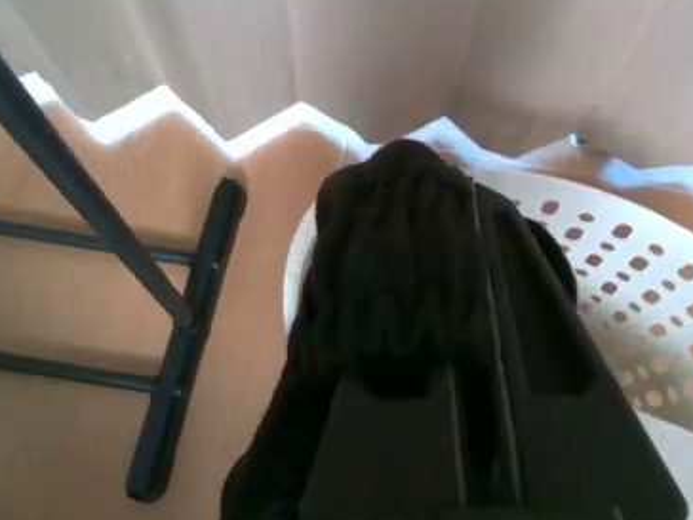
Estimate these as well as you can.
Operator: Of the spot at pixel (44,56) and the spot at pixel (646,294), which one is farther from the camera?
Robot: The spot at pixel (44,56).
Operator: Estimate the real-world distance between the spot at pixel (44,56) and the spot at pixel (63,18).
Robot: About 0.065 m.
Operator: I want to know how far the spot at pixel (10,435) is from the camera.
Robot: About 0.770 m.
